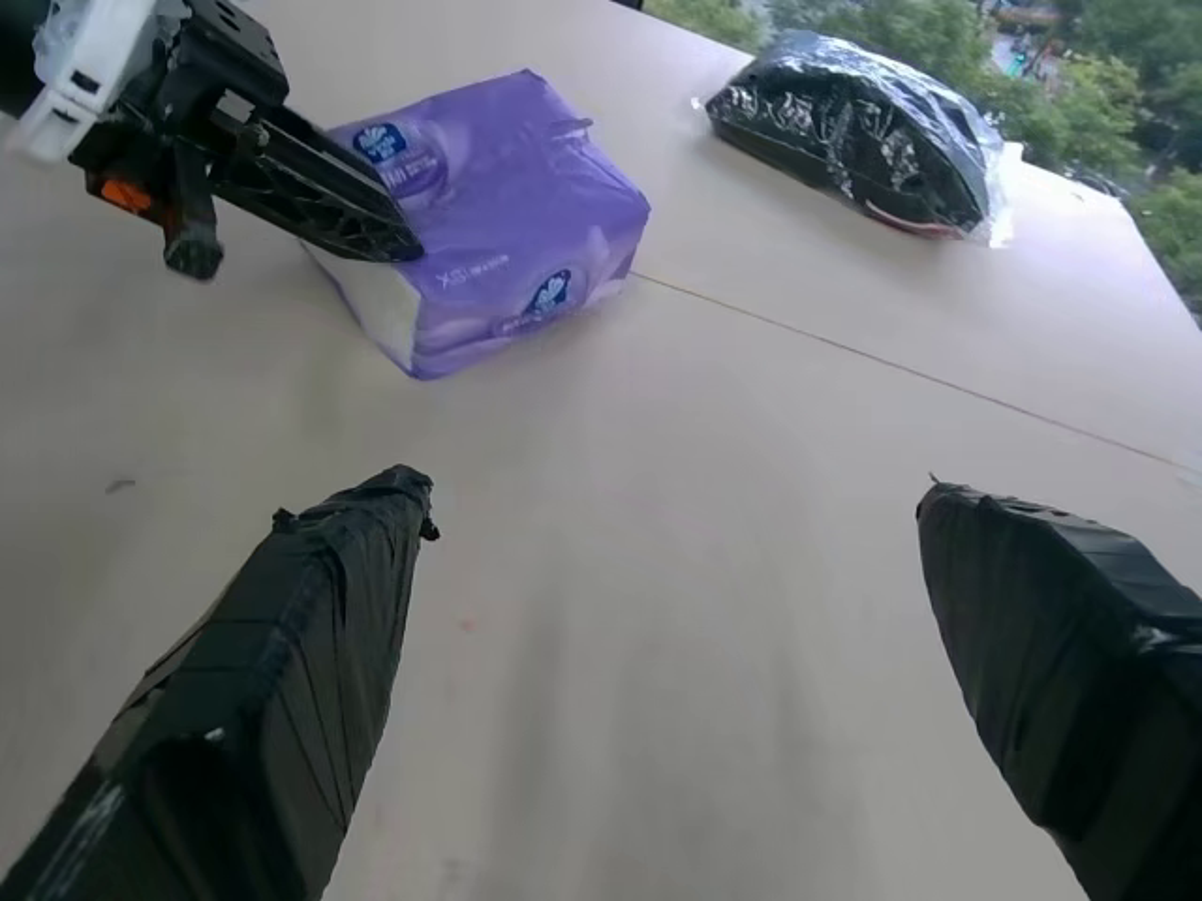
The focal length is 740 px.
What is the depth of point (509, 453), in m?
0.26
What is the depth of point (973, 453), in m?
0.34
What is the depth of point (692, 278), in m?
0.36
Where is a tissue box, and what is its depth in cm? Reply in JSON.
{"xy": [528, 220], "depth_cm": 26.5}
